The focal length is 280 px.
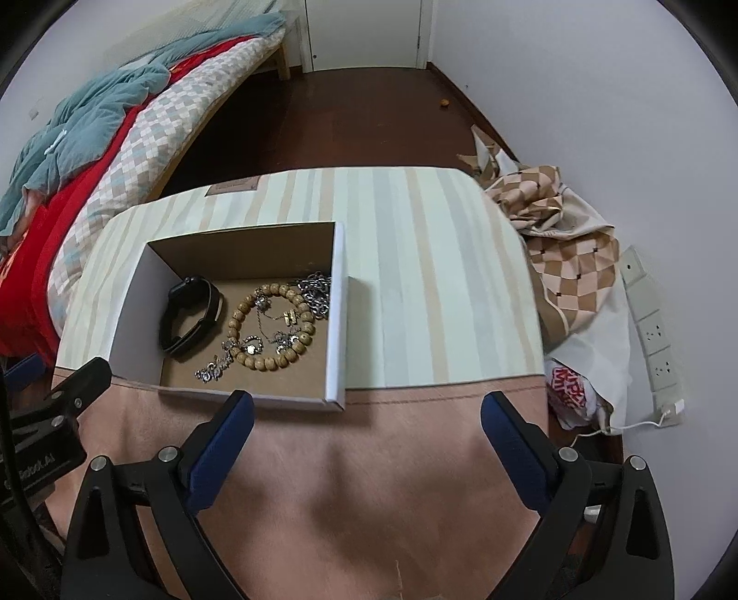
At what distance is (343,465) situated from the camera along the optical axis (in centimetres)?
18.6

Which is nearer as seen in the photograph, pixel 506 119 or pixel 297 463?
pixel 297 463

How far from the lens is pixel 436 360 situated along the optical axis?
0.218 m

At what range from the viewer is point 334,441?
0.635 feet

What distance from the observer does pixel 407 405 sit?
0.205 m

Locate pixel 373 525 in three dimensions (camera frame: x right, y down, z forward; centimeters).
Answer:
(0.4, 15.5, 16.6)

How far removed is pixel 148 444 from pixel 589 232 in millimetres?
822

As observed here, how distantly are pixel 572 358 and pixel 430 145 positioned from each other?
101.1cm

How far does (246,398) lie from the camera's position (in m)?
0.099

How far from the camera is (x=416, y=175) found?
0.303m

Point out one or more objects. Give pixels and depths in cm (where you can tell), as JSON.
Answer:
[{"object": "open cardboard box", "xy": [337, 314], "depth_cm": 15.7}, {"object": "power strip", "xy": [655, 337]}, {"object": "table cover", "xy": [429, 277], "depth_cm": 24.8}, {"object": "black wristband", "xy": [189, 314], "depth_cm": 23.3}]

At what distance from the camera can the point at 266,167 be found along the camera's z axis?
990mm

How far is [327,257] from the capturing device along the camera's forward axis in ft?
0.728

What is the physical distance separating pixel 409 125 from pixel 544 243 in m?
0.932

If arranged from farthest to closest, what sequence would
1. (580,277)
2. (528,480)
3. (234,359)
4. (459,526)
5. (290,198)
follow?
(580,277)
(290,198)
(234,359)
(459,526)
(528,480)

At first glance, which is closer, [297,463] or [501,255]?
[297,463]

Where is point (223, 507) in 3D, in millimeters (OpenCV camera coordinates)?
(-116, 154, 166)

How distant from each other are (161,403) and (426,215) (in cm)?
31.7
